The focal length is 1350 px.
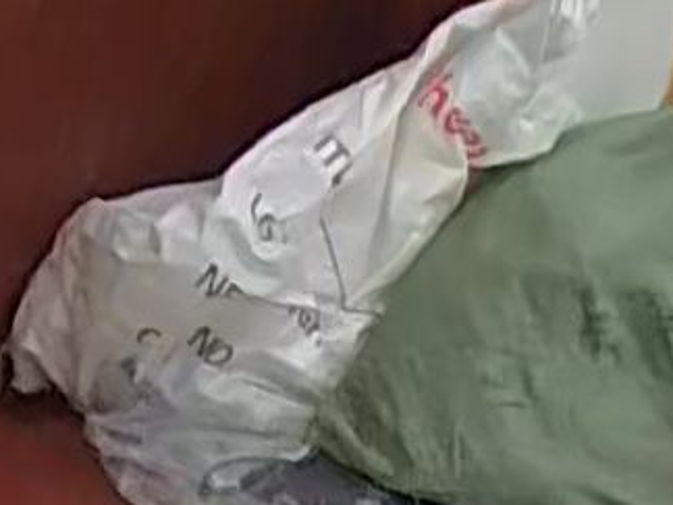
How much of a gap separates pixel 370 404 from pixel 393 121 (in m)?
0.280

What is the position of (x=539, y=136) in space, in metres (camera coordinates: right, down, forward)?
(0.195, -0.112, 1.305)

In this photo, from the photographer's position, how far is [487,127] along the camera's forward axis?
4.463 feet

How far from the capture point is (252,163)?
122.6 cm

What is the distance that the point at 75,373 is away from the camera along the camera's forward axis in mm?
1379

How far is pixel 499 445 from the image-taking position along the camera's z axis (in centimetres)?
123.4

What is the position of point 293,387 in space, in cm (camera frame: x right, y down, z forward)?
(-4.2, 13.1, 131.6)

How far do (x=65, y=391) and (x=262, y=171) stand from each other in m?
0.346

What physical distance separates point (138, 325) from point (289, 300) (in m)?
0.154

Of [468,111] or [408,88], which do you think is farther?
[468,111]

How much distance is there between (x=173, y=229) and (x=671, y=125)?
53.9 centimetres

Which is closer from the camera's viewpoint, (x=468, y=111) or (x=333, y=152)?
(x=333, y=152)

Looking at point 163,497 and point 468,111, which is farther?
point 468,111

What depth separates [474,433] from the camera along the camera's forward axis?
4.079 feet

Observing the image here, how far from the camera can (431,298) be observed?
1282 millimetres

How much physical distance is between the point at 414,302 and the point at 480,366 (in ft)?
0.316

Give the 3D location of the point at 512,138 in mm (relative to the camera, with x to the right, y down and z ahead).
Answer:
(176, -115, 1358)

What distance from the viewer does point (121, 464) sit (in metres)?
1.323

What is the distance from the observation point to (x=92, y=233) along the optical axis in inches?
51.29

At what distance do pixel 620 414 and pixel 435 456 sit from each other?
0.175m

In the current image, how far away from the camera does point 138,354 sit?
4.371 feet
